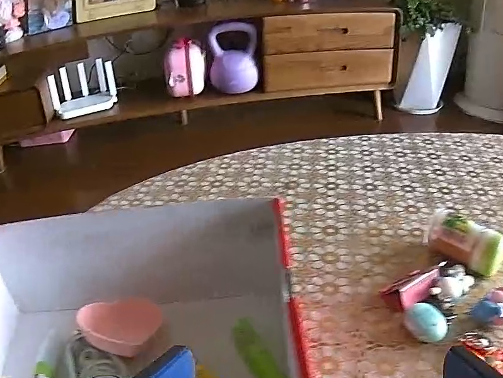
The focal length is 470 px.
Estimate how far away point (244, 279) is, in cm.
41.8
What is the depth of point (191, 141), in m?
1.725
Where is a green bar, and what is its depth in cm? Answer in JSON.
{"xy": [260, 366], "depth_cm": 36.1}
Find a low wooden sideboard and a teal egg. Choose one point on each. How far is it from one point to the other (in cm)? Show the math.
Low wooden sideboard: at (261, 40), depth ≈ 154.7 cm
Teal egg: at (426, 322), depth ≈ 38.9 cm
Difference across the image ≈ 82.0 cm
Depth difference = 154.7 - 38.9 = 115.8 cm
Straight-line distance = √(difference across the image² + depth difference²) = √(82.0² + 115.8²) = 141.9 cm
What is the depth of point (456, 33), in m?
1.758
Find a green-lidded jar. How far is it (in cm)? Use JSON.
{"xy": [468, 241], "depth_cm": 44.8}
